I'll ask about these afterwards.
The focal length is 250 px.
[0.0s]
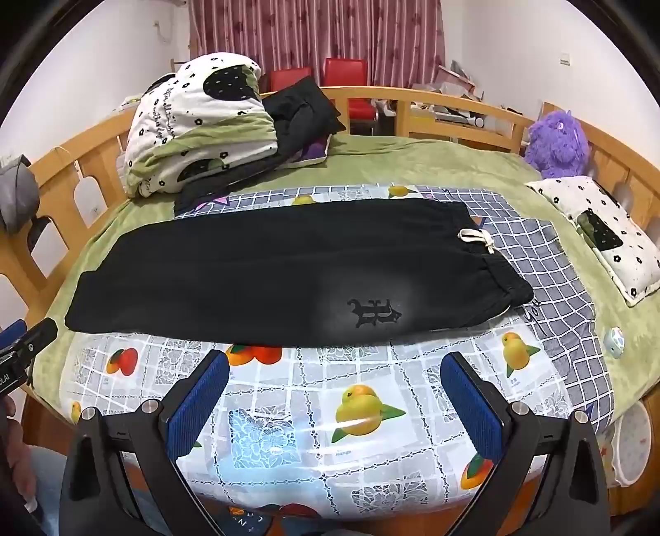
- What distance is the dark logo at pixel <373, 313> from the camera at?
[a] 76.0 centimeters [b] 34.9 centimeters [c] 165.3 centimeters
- [b] 34.9 centimeters
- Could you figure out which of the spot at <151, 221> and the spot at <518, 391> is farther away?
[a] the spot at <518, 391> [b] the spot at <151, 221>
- [b] the spot at <151, 221>
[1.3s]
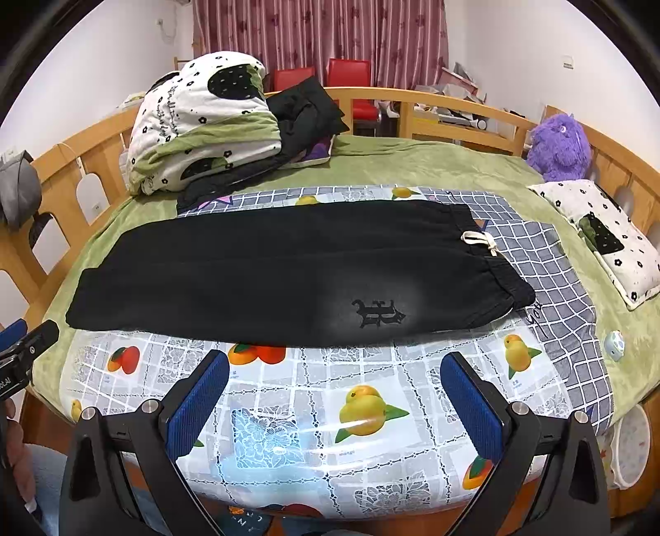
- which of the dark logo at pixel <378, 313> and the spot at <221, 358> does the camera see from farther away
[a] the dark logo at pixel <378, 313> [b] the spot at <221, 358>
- [a] the dark logo at pixel <378, 313>
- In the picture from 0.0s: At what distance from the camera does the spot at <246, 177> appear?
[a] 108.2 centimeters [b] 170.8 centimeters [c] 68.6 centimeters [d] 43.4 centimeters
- [c] 68.6 centimeters
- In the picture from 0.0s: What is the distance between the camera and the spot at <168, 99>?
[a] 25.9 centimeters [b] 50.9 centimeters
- [b] 50.9 centimeters
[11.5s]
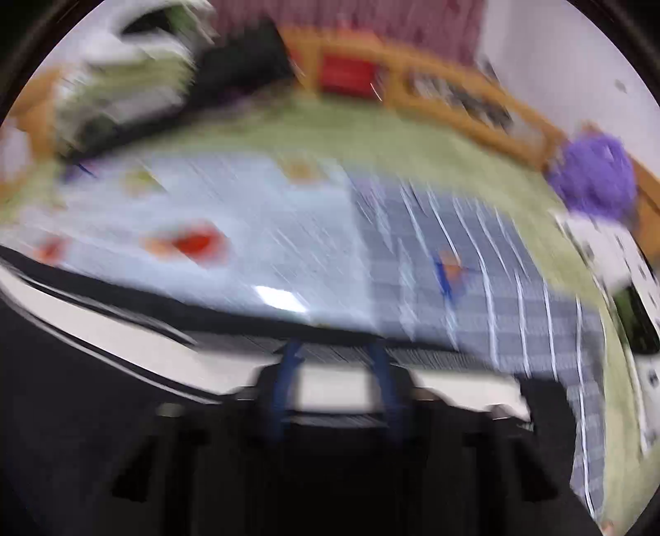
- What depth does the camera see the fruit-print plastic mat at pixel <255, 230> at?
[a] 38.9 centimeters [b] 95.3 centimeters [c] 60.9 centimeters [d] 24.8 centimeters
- [d] 24.8 centimeters
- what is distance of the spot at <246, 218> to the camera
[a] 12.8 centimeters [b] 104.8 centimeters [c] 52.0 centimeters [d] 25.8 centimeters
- [d] 25.8 centimeters
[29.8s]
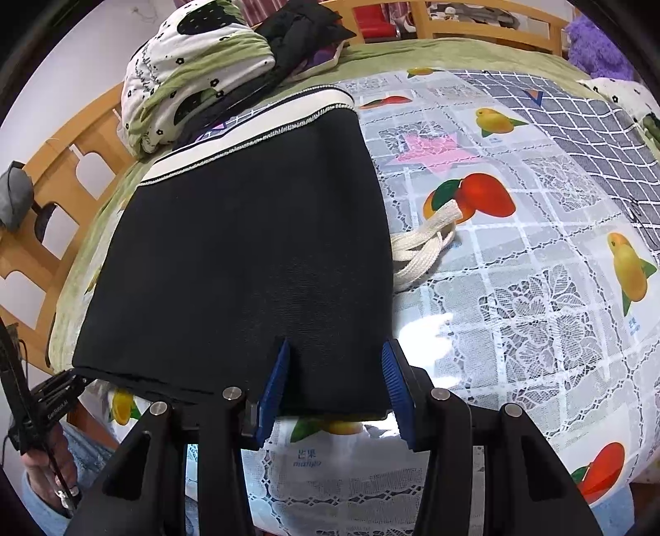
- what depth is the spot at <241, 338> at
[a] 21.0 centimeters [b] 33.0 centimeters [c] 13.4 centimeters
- [c] 13.4 centimeters
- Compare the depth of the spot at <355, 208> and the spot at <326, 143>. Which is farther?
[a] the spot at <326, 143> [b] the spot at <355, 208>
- [a] the spot at <326, 143>
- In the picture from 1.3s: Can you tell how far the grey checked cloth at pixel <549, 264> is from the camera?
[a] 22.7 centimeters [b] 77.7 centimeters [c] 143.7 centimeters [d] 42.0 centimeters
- [d] 42.0 centimeters
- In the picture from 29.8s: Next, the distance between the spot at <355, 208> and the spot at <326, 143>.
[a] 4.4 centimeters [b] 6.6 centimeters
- [b] 6.6 centimeters
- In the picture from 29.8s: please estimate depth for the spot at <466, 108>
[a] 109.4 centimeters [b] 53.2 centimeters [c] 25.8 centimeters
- [c] 25.8 centimeters
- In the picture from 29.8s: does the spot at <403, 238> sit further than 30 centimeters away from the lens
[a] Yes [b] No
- [b] No
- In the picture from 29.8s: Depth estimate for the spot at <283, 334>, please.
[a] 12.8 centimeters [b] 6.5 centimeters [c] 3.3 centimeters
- [a] 12.8 centimeters
